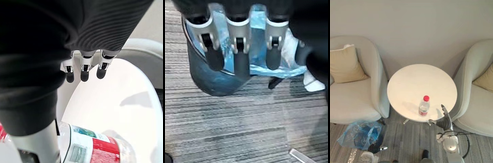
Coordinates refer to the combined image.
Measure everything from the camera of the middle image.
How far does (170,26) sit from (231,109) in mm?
308

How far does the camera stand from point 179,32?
0.644 meters

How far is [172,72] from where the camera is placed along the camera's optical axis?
23.48 inches

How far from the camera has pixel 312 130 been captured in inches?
26.84

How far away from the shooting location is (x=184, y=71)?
1.995 feet

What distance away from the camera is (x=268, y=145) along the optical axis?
61.4 centimetres

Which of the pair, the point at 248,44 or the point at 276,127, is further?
the point at 276,127

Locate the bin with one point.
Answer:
[211, 79]

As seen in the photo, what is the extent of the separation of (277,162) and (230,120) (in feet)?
0.677

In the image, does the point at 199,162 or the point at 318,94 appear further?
the point at 318,94

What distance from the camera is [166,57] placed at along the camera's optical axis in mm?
606

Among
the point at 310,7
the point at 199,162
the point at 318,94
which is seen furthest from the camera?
the point at 318,94

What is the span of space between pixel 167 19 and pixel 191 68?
18.7 centimetres

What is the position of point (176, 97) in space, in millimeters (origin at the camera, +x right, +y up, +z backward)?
(-199, -49, -574)

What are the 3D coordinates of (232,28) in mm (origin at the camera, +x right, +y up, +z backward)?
(-10, 41, -163)

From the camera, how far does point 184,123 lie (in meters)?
0.558

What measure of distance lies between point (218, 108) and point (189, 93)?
0.096m

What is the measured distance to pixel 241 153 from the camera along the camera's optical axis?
1.900 feet
